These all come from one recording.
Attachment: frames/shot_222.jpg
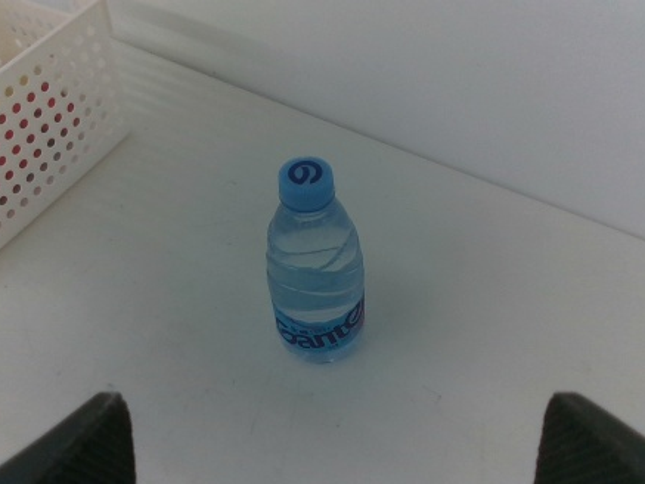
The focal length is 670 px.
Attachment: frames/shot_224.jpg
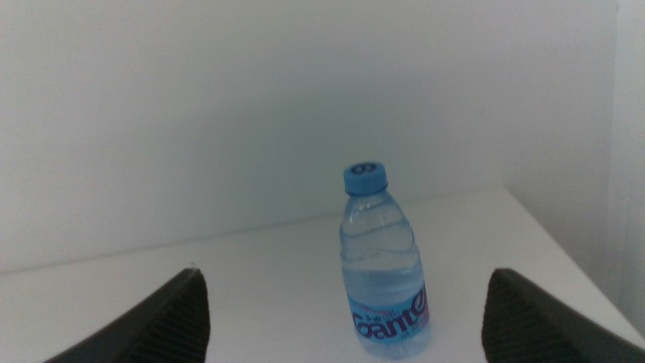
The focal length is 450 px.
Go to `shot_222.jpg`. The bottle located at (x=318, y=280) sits 11.5 in from the gripper's fingertips.
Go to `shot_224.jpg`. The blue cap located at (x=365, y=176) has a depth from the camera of 12.7 in.
